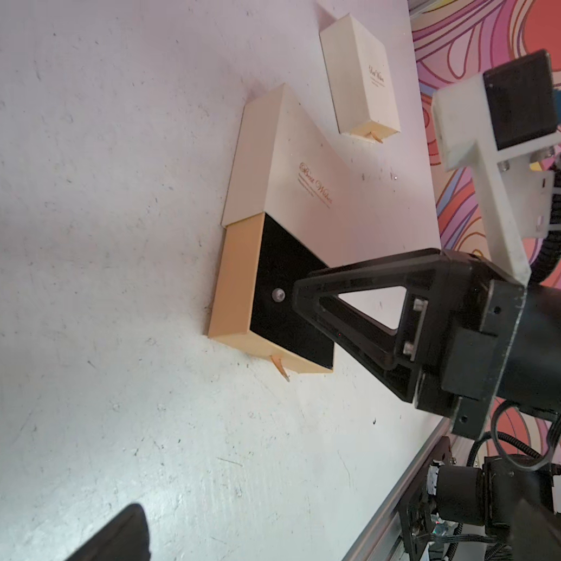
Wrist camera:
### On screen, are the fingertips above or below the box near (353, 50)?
below

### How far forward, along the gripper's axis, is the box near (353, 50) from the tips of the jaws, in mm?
355 millimetres

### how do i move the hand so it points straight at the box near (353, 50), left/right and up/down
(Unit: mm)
right 27 millimetres, up 145 millimetres

